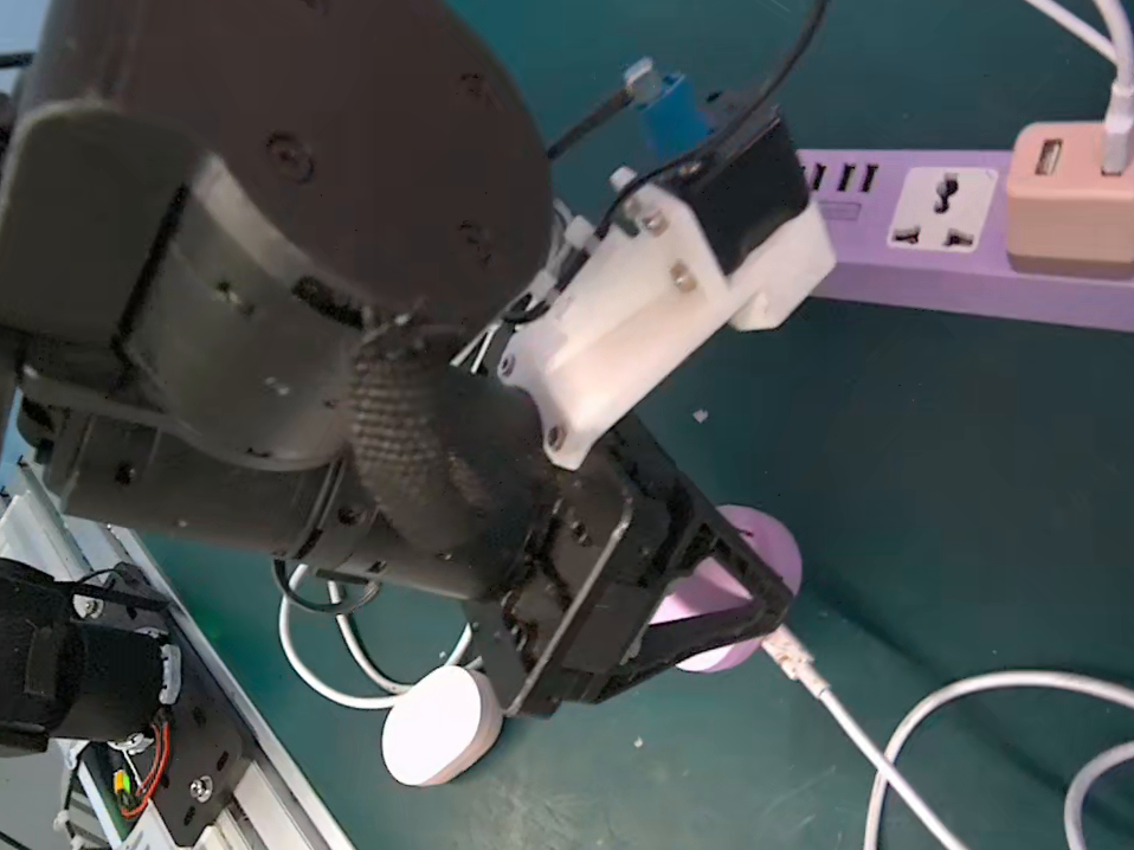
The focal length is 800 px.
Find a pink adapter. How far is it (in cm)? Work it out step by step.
Location: (1082, 201)
Edges: (1086, 122), (1086, 275)
Span in pixels = 275 − 122 = 153 px
Actual span ≈ 4.8 cm
Depth = focal length × actual span / span in pixels = 800 × 4.8 / 153 = 25.1 cm
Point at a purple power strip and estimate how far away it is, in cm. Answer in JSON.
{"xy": [1023, 282], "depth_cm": 30.0}
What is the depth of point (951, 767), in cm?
28.5
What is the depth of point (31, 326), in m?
0.12
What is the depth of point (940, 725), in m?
0.29
